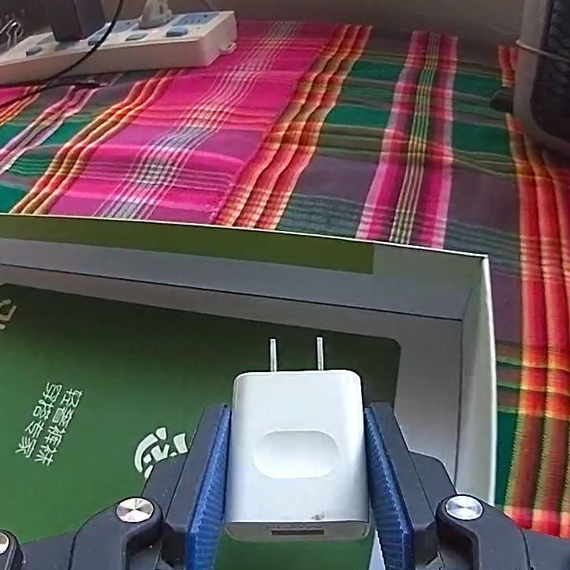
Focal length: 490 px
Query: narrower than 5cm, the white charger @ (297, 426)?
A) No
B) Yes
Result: B
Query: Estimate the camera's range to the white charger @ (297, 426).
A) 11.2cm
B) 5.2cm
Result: A
